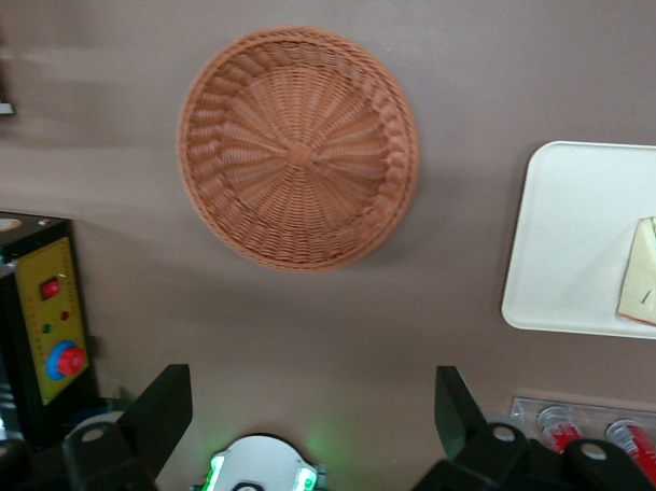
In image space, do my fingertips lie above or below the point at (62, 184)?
In the shot, the fingertips are below the point at (62, 184).
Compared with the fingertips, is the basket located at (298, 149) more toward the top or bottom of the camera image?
The basket located at (298, 149) is closer to the top edge than the fingertips.
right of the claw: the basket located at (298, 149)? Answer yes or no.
no
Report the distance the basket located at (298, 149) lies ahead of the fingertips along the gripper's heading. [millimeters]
Around 392 mm forward.
